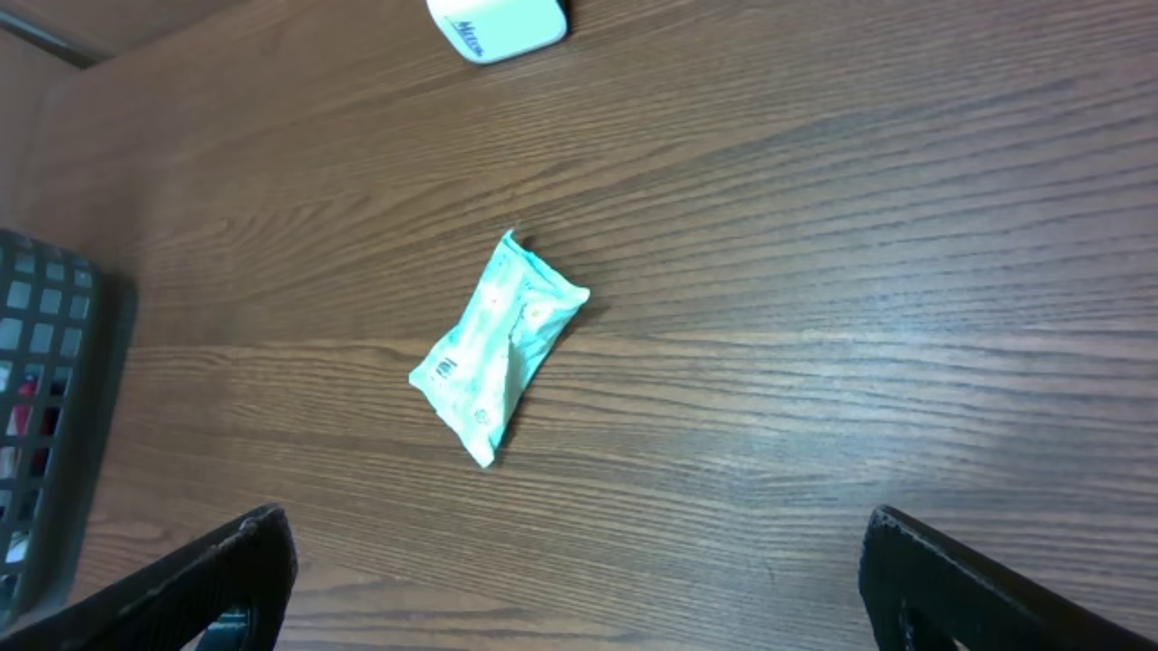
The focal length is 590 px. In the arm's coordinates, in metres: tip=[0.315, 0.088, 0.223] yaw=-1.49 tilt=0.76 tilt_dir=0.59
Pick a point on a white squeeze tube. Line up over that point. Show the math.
White squeeze tube: at (529, 33)
Where the gripper would land: (766, 479)
Offset right in the picture ≈ -0.140 m
Offset up in the picture ≈ 0.300 m
Picture right, in the arm's axes = (cos(yaw), sin(yaw)) = (cos(-1.49), sin(-1.49)) = (0.081, -0.997)
Picture up, in the arm's axes = (-sin(yaw), cos(yaw)) = (0.997, 0.081)
Move = offset right × picture right + offset up × picture up = -0.140 × (0.081, -0.997) + 0.300 × (0.997, 0.081) = (0.288, 0.164) m
Target = tip + move = (0.315, 0.088) + (0.288, 0.164) = (0.603, 0.252) m
Distance to move = √(0.288² + 0.164²) = 0.331 m
Lined up already (within 0.02 m)? 0.331 ≥ 0.02, so no
